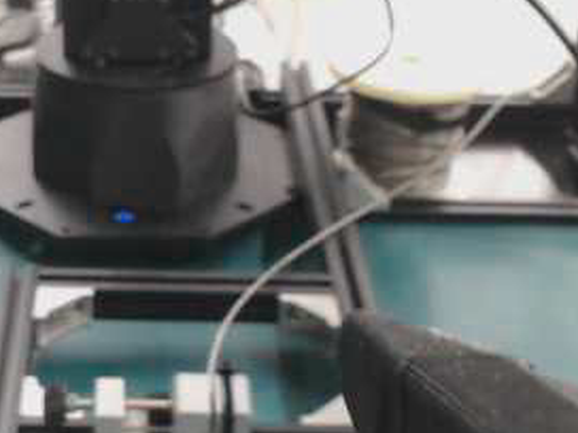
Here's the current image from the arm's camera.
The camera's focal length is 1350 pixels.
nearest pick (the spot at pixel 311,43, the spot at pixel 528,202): The spot at pixel 528,202.
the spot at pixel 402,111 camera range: 0.855 m.
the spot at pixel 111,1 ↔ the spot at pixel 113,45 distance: 0.027 m.
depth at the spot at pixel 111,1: 0.778 m.
